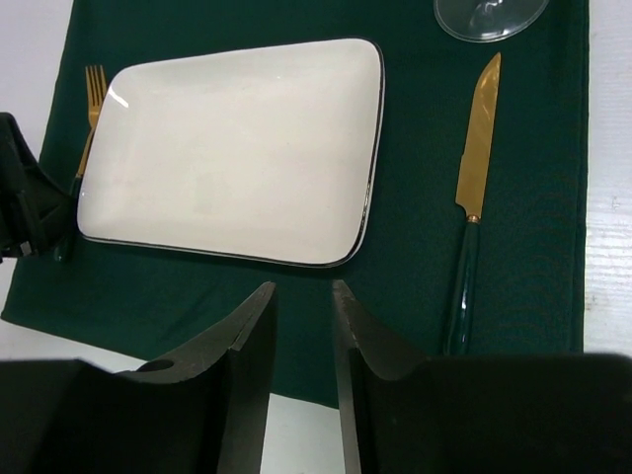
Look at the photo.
How far must you still advance to be level with the knife at pixel (475, 177)?
=> about 10.0 cm
So if I just push forward from here, do I pass within 5 cm of the knife at pixel (475, 177)? True or false?
=> false
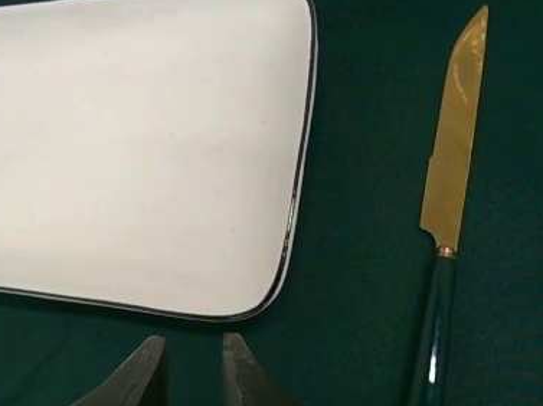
How far must you still advance to be level with the gold knife at pixel (452, 127)?
=> about 12.0 cm
